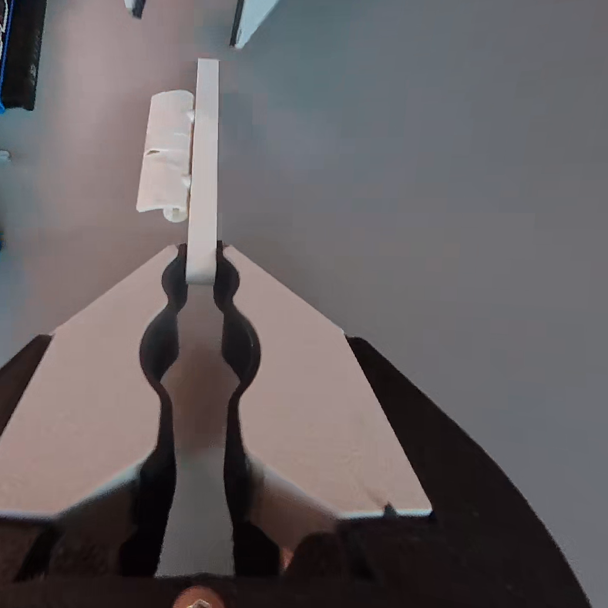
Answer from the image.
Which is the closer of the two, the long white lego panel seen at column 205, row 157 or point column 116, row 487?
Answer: point column 116, row 487
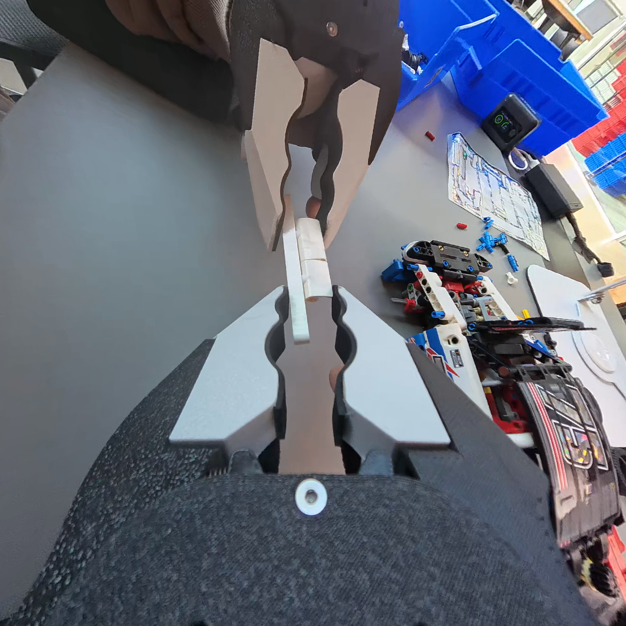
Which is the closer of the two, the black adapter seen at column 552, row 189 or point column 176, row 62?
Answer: point column 176, row 62
